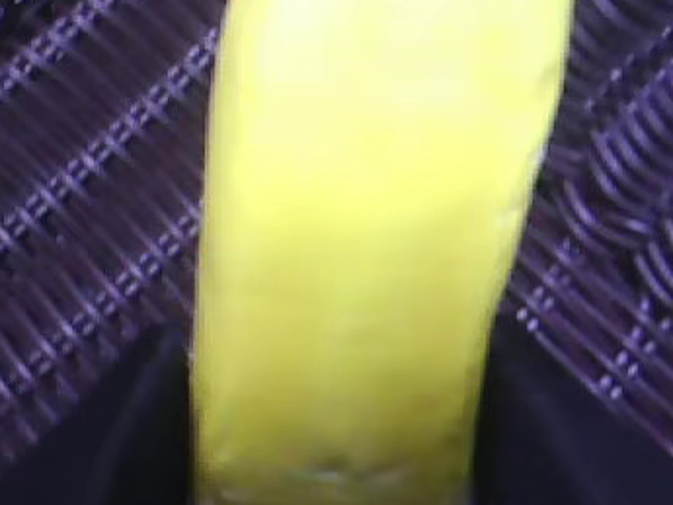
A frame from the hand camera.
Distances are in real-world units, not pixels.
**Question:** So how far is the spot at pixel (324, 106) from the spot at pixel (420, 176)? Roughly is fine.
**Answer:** 1 cm

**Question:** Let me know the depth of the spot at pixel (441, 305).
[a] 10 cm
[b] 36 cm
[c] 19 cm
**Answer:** [a] 10 cm

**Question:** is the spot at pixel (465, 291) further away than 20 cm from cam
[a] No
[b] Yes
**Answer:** [a] No

